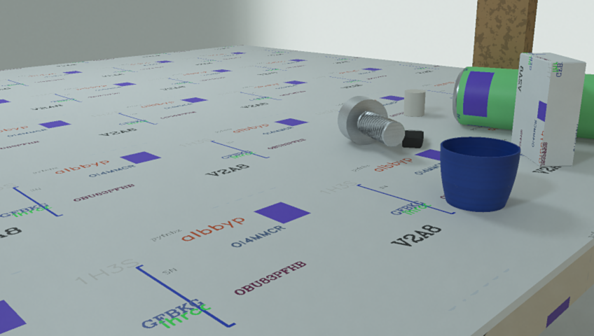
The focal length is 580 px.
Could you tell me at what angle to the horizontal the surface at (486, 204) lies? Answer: 76 deg
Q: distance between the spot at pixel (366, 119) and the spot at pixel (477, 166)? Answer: 146 mm
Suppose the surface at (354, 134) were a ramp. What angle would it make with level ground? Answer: 89 deg
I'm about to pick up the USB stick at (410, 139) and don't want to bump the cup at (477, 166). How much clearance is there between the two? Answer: 96 mm
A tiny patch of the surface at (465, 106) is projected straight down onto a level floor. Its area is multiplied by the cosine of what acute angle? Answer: 81 deg
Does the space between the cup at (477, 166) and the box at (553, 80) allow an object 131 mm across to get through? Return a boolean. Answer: false
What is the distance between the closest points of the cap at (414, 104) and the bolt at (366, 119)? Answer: 90 mm
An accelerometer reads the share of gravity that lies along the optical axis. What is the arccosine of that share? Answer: 72 deg
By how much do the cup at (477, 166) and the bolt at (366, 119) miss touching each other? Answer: 74 mm
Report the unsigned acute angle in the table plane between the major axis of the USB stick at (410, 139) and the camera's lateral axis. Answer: 75 deg
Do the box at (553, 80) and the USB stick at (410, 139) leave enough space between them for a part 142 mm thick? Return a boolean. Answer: false
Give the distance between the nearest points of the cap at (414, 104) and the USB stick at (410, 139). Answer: 79 mm
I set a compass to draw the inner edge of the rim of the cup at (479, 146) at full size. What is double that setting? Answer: 43 mm
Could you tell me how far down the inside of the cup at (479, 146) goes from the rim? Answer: 32 mm
